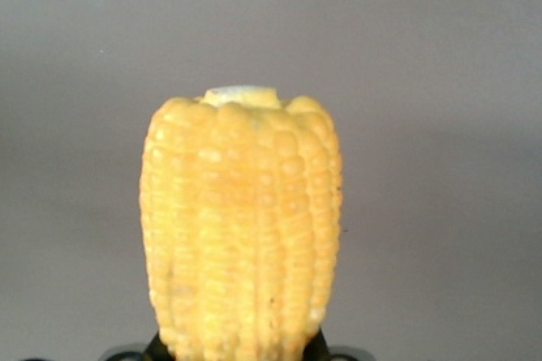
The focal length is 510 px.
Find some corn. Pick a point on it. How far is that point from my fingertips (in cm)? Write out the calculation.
Where the fingertips would meet: at (248, 326), depth ≈ 16.4 cm
Corn: at (242, 176), depth ≈ 11.5 cm
Ahead = object depth − fingertip depth = 11.5 − 16.4 = -4.9 cm
Right of the fingertips ≈ 0.2 cm
Down from the fingertips ≈ -5.2 cm
Distance = √(ahead² + right² + down²) = √((-4.9)² + 0.2² + (-5.2)²) = 7.1 cm
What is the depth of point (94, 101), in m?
0.467
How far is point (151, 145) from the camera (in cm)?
12.0
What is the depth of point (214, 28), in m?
0.439
